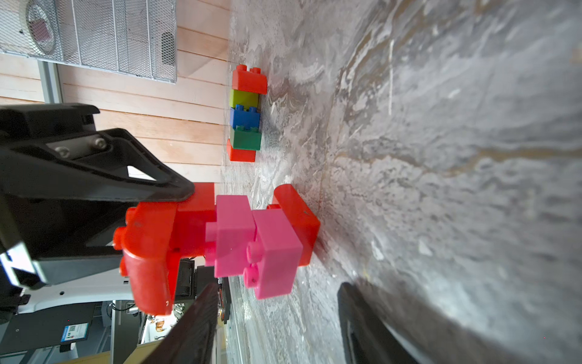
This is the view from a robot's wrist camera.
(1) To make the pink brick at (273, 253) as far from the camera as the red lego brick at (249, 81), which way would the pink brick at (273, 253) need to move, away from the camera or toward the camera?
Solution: away from the camera
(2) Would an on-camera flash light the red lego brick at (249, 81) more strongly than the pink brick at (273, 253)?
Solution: no
